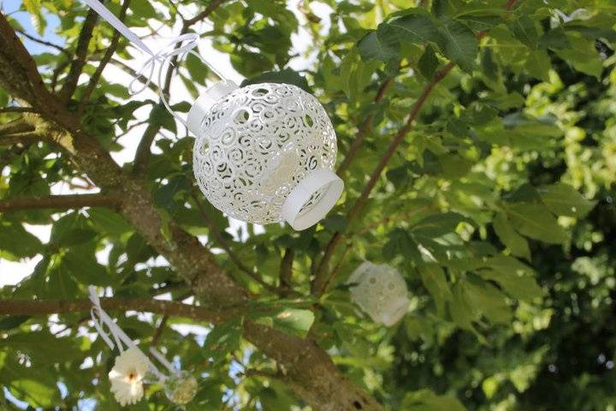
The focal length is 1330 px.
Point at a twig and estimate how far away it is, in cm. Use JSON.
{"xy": [226, 244], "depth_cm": 204.6}
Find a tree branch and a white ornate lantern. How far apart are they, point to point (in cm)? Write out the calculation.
Tree branch: pixel (374, 179), depth ≈ 201.0 cm
White ornate lantern: pixel (264, 152), depth ≈ 160.7 cm
Difference across the image ≈ 15.4 cm
Depth difference = 201.0 - 160.7 = 40.3 cm
Total distance = sqrt(difference across the image^2 + depth difference^2) = sqrt(15.4^2 + 40.3^2) = 43.1 cm
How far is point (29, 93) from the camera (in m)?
1.87
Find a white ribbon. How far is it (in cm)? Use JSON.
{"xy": [121, 335], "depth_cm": 181.7}
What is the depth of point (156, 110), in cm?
191.1
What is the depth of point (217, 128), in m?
1.62
